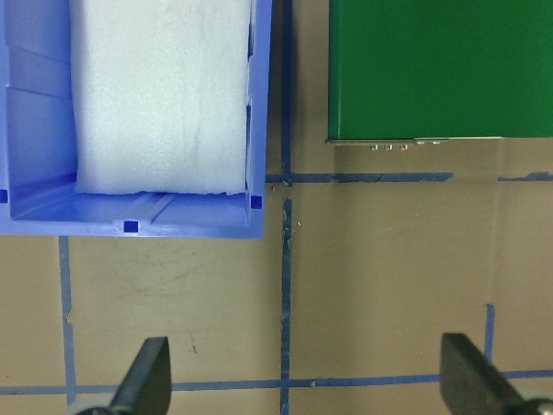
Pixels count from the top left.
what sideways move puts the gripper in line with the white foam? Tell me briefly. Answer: From here, 4.5 inches to the left.
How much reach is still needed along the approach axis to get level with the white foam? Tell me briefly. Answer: 11.2 inches in the pointing direction.
